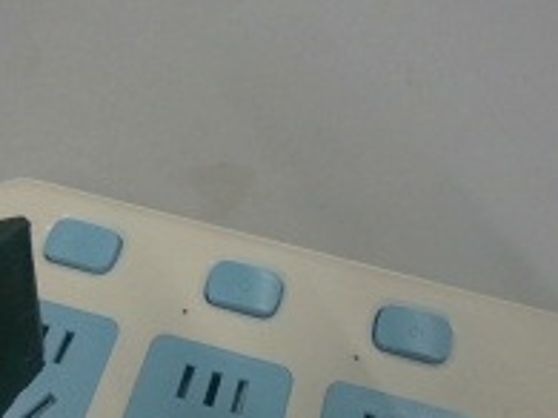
Q1. Estimate how far from the lens the point at (153, 287) is.
(A) 467 millimetres
(B) 220 millimetres
(C) 321 millimetres
(D) 151 millimetres
A1. D

Q2. So how far is the point at (465, 141) from the point at (276, 158)?
(A) 121 millimetres
(B) 223 millimetres
(C) 66 millimetres
A2. C

Q3. How far away from the viewer does the point at (276, 158) sit?
(A) 105 millimetres
(B) 206 millimetres
(C) 27 millimetres
(D) 53 millimetres
A3. B

Q4. Between the point at (373, 98) and the point at (281, 410), which is at greater depth?
(A) the point at (281, 410)
(B) the point at (373, 98)
A4. B

Q5. What depth would a depth sensor at the camera report for the point at (465, 141)?
(A) 88 millimetres
(B) 332 millimetres
(C) 137 millimetres
(D) 214 millimetres
A5. D

Q6. What depth does the camera see the point at (10, 161) at?
(A) 200 millimetres
(B) 325 millimetres
A6. A

